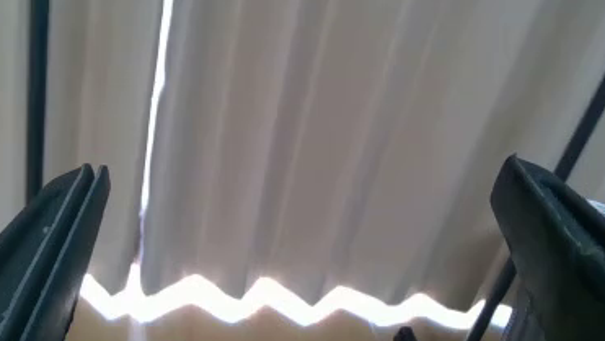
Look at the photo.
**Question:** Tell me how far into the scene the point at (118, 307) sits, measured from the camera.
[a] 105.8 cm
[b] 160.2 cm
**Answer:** [a] 105.8 cm

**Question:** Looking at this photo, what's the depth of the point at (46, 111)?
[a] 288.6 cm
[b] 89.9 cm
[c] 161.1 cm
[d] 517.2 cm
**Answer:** [b] 89.9 cm

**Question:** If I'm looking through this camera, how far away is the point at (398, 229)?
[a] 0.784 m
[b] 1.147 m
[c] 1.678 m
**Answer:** [b] 1.147 m

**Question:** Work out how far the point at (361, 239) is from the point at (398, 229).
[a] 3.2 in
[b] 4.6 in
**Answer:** [a] 3.2 in

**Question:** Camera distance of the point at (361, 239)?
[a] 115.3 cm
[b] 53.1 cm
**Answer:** [a] 115.3 cm

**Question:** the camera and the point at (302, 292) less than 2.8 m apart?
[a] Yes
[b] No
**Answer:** [a] Yes

